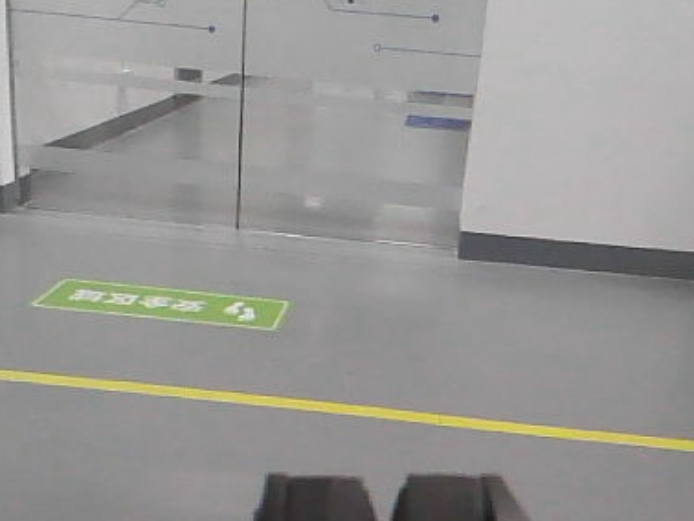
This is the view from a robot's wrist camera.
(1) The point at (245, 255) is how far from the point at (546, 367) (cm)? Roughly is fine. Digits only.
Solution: 130
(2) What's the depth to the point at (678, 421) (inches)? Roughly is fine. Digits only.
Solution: 90
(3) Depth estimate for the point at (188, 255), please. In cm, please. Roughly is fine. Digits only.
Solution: 335
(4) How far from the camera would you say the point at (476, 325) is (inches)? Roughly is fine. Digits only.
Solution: 112
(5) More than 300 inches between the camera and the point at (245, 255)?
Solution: no
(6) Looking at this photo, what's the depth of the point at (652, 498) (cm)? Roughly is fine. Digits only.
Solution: 192
